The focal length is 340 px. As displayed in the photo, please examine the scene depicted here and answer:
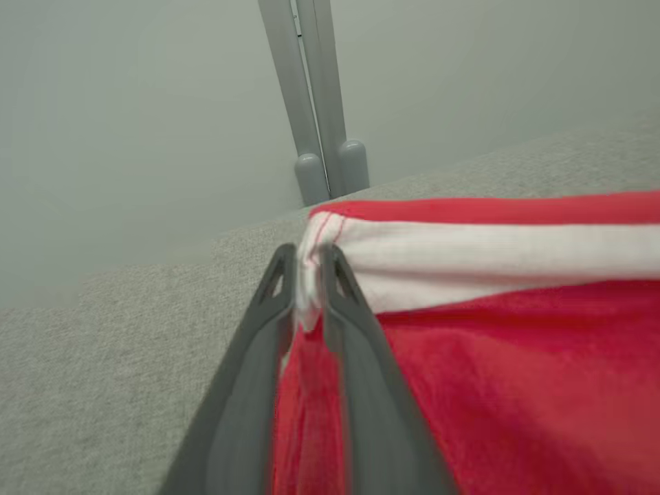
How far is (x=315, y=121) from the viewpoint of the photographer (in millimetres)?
446

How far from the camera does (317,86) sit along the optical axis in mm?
414

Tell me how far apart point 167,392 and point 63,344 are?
2.62 inches

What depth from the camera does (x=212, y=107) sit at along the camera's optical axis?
0.39 metres

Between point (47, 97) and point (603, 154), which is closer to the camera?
point (603, 154)

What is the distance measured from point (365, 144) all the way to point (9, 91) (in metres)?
0.43

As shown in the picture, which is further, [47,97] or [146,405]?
[47,97]

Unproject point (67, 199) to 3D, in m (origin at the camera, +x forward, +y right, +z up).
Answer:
(0.420, -0.358, 0.065)

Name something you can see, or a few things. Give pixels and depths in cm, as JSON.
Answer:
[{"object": "vertical post", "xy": [316, 102], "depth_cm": 42.7}]

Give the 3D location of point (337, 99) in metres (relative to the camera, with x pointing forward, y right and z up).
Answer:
(0.431, 0.010, 0.192)

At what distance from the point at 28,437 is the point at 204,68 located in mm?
375

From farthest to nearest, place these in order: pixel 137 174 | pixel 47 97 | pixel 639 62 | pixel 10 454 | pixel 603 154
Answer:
pixel 639 62, pixel 137 174, pixel 47 97, pixel 603 154, pixel 10 454

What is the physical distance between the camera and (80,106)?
35.3 centimetres

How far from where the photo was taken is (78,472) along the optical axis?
0.10 meters

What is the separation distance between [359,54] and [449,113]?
162 millimetres

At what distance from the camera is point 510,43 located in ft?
1.42

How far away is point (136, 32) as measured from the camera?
12.69 inches

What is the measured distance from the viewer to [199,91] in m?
0.38
